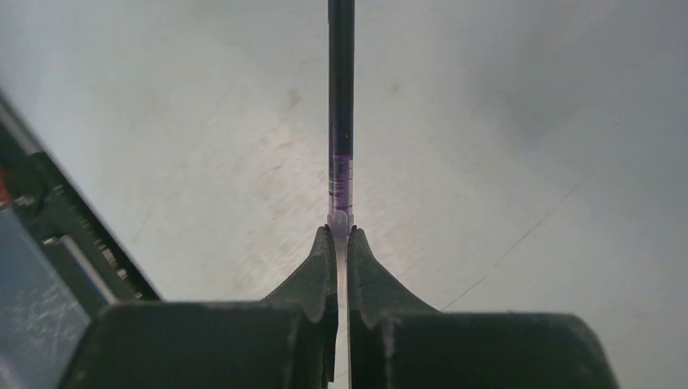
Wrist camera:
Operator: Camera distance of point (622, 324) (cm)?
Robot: 18.6 cm.
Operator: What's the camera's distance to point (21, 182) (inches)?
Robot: 16.2 in.
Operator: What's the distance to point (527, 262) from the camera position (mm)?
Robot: 199 mm.
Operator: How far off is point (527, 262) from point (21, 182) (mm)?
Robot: 538 mm.
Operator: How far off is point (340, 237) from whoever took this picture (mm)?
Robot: 129 mm.
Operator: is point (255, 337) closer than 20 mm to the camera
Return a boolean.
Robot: False
